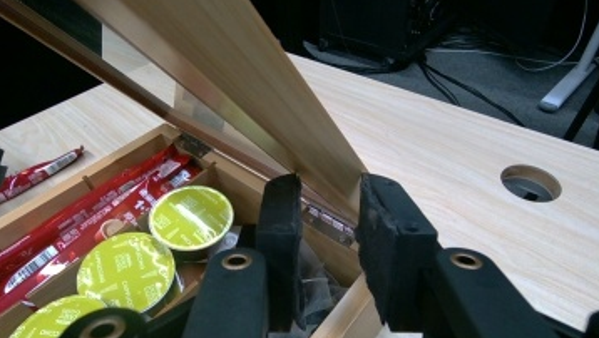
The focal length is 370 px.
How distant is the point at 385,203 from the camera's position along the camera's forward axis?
0.284ft

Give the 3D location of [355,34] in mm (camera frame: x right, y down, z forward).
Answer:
(259, -624, 1703)

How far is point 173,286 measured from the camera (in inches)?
8.33

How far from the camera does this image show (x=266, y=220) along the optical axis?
0.080 metres

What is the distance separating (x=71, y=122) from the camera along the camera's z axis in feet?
1.533

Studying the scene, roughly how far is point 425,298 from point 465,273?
0.012 meters

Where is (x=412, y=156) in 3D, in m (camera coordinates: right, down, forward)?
(0.116, -0.013, 0.374)

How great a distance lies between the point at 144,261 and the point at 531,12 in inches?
68.03

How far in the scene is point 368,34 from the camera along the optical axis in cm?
167.7

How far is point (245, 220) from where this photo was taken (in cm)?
27.3

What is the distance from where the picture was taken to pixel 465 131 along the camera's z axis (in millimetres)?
400

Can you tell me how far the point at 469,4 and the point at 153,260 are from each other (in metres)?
2.018

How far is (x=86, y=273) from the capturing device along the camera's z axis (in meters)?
0.205

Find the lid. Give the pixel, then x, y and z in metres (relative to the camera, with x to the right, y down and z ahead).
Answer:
[220, 71], at (-0.014, -0.018, 0.066)

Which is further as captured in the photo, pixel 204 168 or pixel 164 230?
pixel 204 168

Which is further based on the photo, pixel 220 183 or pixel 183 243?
pixel 220 183

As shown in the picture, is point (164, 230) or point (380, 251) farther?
point (164, 230)

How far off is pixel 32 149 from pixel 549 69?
1997mm
